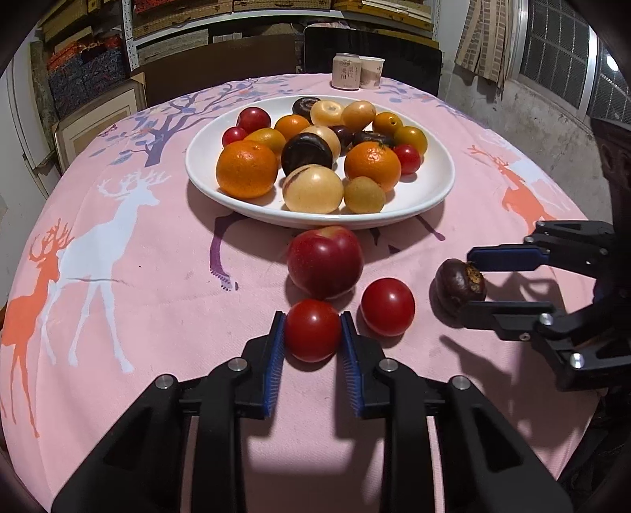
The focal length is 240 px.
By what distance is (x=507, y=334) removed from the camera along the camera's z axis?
0.08m

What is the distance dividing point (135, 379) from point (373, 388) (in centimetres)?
12.6

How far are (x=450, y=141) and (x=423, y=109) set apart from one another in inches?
6.17

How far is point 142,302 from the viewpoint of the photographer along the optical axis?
12.9 cm

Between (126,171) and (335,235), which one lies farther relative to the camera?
(126,171)

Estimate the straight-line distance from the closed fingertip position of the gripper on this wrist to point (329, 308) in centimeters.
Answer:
2.2

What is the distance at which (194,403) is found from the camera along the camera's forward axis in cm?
6.0

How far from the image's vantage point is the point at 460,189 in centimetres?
21.8

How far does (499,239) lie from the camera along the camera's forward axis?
174 millimetres

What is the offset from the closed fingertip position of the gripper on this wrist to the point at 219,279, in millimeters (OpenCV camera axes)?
(-58, -22, 14)

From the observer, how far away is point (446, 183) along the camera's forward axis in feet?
0.55

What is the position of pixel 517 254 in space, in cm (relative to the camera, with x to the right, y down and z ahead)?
(12.9, -0.4, 11.2)

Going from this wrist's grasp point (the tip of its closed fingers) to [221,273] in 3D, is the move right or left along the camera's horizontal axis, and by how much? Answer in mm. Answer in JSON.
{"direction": "left", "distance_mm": 58}

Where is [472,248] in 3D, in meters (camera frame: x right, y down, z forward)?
(0.105, -0.007, 0.133)

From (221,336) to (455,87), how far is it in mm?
1949

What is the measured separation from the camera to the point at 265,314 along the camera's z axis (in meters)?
0.13

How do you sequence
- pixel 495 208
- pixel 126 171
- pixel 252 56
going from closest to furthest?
1. pixel 495 208
2. pixel 126 171
3. pixel 252 56

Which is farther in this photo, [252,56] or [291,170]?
[252,56]

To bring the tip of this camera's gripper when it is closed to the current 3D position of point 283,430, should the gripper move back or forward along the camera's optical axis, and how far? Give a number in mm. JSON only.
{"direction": "back", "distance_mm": 37}

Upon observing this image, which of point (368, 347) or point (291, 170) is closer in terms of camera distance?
point (368, 347)

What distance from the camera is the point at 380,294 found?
0.378 feet

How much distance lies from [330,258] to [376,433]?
90 mm

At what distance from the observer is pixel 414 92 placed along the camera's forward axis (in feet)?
1.54

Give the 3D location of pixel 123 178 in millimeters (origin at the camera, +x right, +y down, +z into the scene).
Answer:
(-226, -97, 214)

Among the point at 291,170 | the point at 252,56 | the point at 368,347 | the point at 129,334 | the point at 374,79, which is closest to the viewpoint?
the point at 368,347

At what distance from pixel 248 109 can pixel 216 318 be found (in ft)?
0.70

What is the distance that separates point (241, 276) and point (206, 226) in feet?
0.18
